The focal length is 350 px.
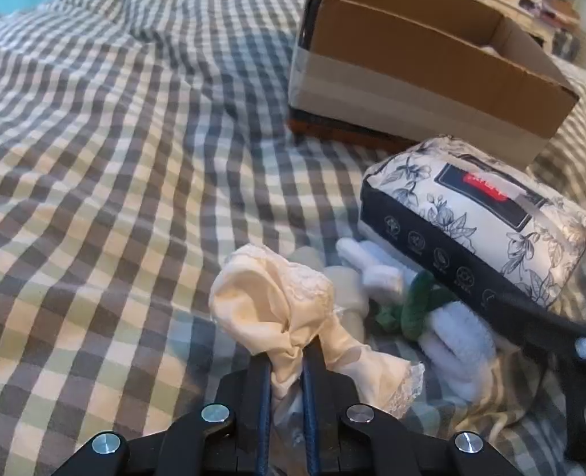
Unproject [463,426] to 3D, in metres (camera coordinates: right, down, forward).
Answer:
(0.078, 0.083, 0.128)

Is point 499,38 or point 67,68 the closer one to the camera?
point 67,68

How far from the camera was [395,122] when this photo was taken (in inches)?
9.06

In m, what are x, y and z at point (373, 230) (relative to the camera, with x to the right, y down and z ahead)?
(0.042, -0.004, 0.179)

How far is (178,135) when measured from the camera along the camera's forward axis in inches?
8.84

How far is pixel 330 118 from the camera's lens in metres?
0.24

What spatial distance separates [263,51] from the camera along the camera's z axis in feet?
1.01

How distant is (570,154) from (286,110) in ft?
0.92

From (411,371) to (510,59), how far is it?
1.120ft

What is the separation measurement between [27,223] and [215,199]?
11.3 cm

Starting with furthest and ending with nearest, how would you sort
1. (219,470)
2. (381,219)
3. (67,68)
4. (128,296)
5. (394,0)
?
(394,0), (67,68), (381,219), (128,296), (219,470)

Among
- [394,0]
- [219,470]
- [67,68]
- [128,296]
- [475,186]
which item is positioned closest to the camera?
[219,470]

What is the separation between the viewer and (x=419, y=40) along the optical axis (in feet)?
0.58

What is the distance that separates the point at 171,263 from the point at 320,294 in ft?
0.25

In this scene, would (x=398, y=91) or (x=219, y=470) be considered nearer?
(x=219, y=470)

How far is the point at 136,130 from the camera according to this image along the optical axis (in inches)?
7.56

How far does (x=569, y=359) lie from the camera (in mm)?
84

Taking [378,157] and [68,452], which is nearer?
[68,452]

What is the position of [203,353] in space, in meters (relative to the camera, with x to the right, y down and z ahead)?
(-0.032, 0.041, 0.119)

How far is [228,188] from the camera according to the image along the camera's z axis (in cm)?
21.2

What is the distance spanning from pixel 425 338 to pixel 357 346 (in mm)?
50

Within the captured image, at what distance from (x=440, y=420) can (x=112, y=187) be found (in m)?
0.19

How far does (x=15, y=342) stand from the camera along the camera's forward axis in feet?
0.26
